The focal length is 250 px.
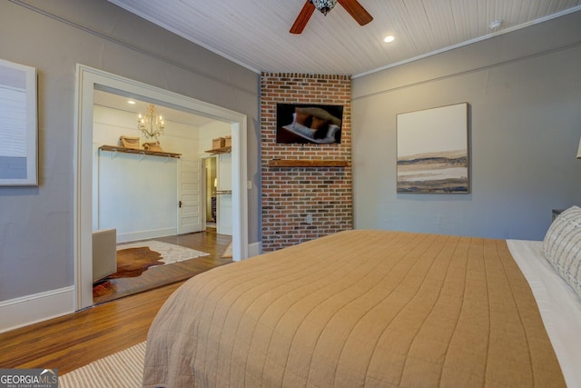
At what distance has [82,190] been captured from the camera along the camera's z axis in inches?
83.5

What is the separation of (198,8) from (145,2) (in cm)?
47

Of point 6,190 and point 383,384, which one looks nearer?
point 383,384

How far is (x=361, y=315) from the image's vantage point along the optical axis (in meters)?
0.69

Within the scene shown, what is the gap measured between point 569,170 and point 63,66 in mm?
4691

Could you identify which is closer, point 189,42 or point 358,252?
point 358,252

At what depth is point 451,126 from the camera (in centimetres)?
309

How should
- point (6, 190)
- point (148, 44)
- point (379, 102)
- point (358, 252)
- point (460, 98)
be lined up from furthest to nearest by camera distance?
1. point (379, 102)
2. point (460, 98)
3. point (148, 44)
4. point (6, 190)
5. point (358, 252)

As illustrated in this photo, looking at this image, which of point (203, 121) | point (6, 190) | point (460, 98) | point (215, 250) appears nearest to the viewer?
point (6, 190)

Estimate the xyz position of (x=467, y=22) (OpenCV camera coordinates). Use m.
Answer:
(1.86, -1.80, 2.65)

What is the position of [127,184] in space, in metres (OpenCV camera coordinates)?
(-3.47, -0.21, 5.38)

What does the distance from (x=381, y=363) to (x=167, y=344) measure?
830 millimetres

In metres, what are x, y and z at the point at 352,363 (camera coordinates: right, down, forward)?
(0.14, 0.38, 0.57)

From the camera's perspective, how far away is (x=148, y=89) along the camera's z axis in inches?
101

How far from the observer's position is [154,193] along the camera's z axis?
5797 mm

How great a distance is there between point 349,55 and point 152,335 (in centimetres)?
356

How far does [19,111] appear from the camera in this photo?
6.04ft

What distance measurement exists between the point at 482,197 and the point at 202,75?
11.9 feet

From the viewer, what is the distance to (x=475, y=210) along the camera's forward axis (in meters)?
2.99

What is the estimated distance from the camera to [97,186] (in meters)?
4.98

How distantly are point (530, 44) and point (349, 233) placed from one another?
9.60 feet

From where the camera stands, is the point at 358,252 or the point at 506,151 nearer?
the point at 358,252

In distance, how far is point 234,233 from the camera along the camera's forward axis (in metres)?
3.60
